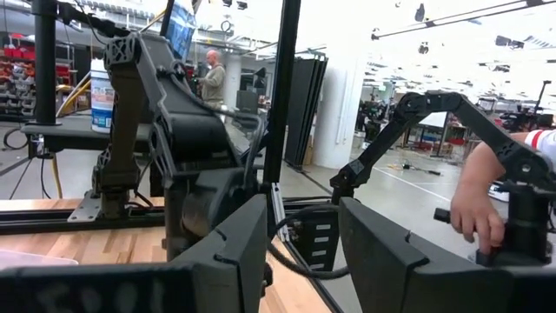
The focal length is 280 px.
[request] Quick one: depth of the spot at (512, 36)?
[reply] 4.19m.
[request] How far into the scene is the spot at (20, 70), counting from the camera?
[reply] 3.67m.
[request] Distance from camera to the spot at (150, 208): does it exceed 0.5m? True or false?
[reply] True.
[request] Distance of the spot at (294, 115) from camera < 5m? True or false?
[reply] True.
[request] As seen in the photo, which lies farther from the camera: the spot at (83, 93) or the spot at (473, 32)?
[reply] The spot at (473, 32).
